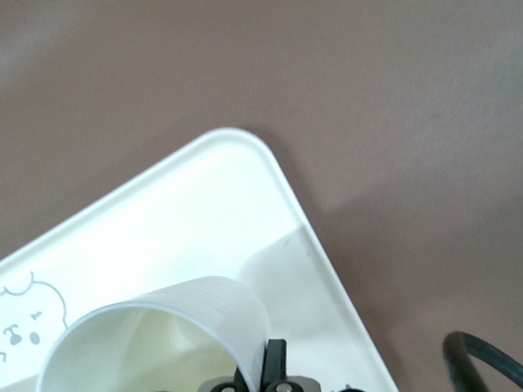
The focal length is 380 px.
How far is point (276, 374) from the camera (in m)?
0.130
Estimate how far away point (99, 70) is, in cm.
25.8
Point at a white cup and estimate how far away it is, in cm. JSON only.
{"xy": [180, 336], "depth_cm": 20.3}
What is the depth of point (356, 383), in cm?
23.3
